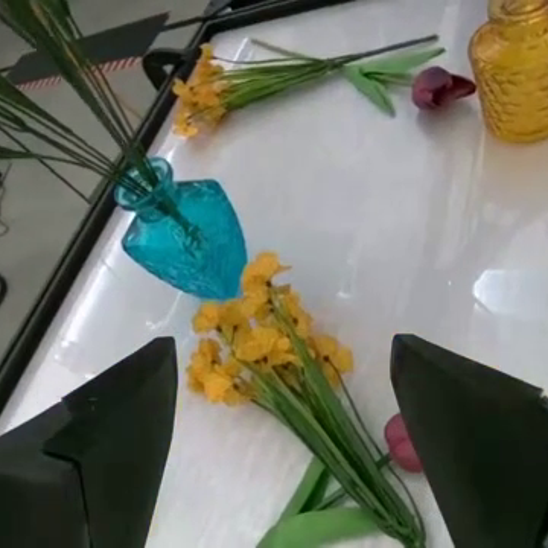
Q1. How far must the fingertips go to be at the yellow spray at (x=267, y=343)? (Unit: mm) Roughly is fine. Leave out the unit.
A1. 211

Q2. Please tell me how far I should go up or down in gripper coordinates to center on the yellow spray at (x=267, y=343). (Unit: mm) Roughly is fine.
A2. down: 92

